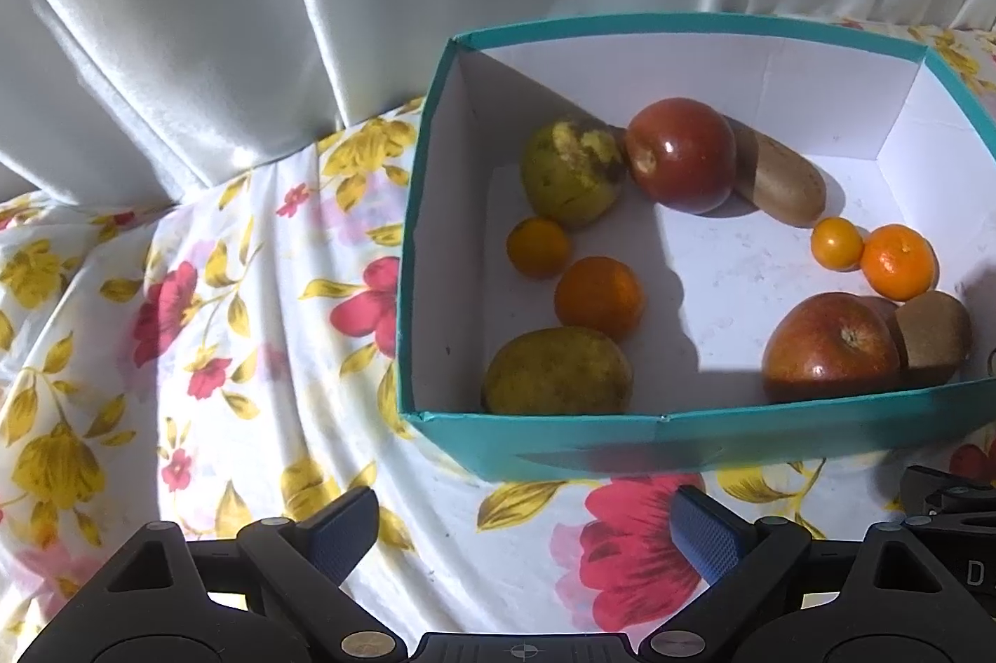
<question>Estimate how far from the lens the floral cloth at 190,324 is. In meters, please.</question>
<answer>roughly 0.320 m</answer>
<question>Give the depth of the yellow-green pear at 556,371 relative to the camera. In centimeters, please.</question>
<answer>roughly 20.6 cm</answer>
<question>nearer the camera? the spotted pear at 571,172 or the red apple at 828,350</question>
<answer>the red apple</answer>
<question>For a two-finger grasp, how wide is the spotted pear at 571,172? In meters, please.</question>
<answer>roughly 0.054 m</answer>
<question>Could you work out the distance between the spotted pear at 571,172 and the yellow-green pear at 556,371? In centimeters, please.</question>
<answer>roughly 11.1 cm</answer>
